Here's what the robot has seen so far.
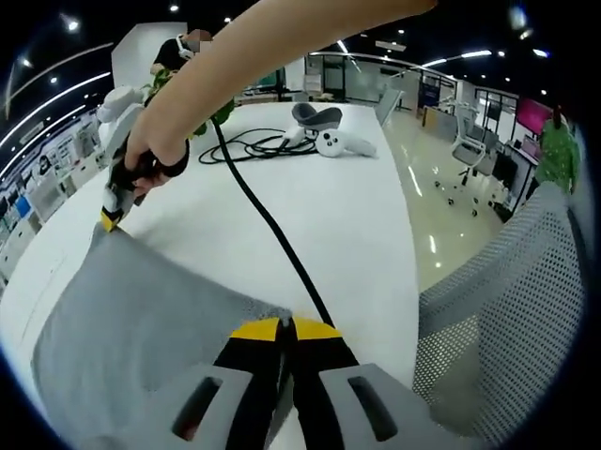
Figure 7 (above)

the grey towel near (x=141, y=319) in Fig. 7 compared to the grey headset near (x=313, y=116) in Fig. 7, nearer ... The grey towel.
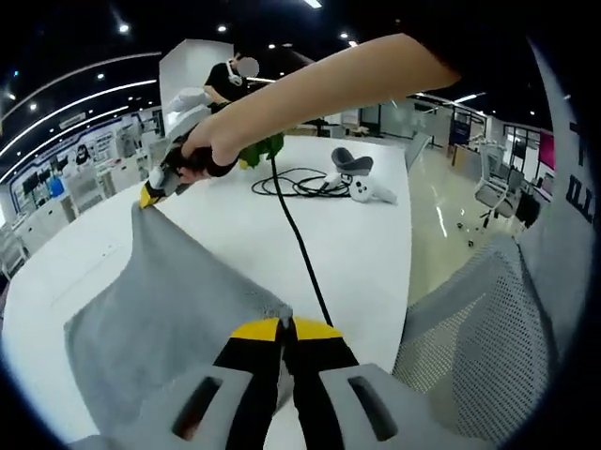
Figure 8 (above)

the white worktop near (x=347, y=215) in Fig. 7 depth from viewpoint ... 26 centimeters.
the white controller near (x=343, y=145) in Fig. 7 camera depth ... 39 centimeters.
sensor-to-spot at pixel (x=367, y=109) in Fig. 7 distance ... 111 centimeters.
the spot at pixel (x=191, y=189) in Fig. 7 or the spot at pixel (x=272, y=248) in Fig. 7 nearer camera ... The spot at pixel (x=272, y=248) in Fig. 7.
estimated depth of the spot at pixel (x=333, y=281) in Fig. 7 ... 19 centimeters.
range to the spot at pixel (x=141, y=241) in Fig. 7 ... 23 centimeters.
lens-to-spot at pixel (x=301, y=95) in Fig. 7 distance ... 265 centimeters.
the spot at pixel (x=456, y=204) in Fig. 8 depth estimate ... 236 centimeters.
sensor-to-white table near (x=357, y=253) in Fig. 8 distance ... 35 centimeters.
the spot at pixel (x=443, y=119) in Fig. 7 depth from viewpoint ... 348 centimeters.
